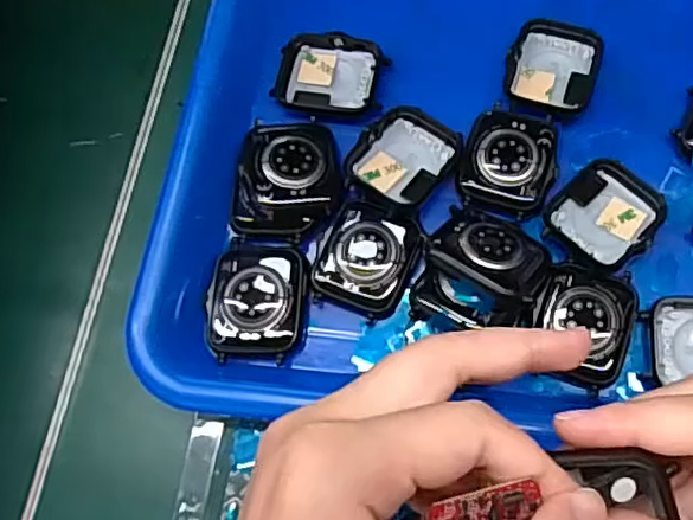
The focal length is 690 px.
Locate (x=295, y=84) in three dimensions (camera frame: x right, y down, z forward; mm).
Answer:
(-21, -77, 300)

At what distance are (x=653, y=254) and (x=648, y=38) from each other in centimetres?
10.2

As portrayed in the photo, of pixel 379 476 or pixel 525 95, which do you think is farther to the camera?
pixel 525 95

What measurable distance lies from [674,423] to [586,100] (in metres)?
0.156

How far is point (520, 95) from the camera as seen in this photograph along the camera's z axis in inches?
11.18

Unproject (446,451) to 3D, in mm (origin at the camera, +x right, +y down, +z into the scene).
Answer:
(25, 45, 166)

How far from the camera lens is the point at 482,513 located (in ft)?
0.570

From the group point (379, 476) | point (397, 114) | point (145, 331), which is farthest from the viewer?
point (397, 114)

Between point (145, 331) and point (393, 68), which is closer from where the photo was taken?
point (145, 331)

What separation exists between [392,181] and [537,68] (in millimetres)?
83

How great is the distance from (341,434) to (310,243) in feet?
0.406

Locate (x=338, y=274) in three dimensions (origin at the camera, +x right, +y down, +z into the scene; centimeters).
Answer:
(-0.2, 0.5, 26.8)

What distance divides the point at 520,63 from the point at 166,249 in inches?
6.49

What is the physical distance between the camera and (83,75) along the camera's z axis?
506 millimetres

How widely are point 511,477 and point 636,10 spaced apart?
22.6 centimetres

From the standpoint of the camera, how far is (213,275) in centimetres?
27.7

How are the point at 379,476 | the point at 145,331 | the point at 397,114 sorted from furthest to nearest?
the point at 397,114, the point at 145,331, the point at 379,476

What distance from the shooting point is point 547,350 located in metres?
0.199

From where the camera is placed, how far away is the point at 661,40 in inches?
11.33

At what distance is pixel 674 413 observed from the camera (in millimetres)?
172

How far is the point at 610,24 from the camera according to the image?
11.46 inches

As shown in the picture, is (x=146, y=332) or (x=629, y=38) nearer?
(x=146, y=332)

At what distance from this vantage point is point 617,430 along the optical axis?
17.8 cm
